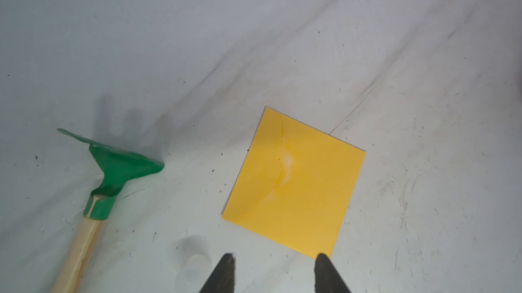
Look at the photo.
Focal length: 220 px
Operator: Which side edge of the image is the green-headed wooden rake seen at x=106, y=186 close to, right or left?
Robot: Left
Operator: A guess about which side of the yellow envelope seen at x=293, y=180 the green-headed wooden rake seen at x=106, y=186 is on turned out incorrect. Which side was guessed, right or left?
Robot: Right
